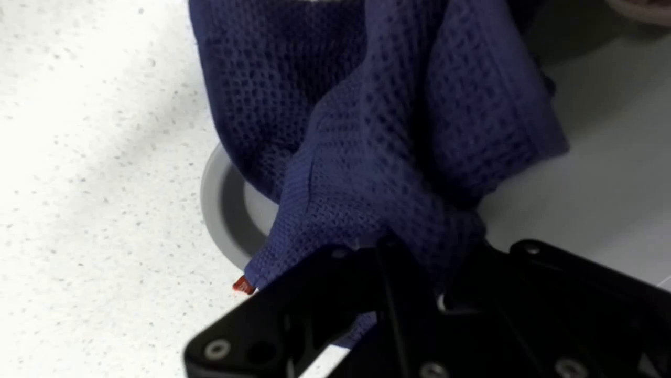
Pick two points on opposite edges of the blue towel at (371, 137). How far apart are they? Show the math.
Real size ≈ 13.7 cm
Endpoints: (223, 144), (560, 130)
Apparent size = √((560 − 223)² + (144 − 130)²) = 337 px
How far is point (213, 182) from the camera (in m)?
0.198
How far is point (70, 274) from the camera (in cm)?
24.2
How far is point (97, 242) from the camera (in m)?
0.233
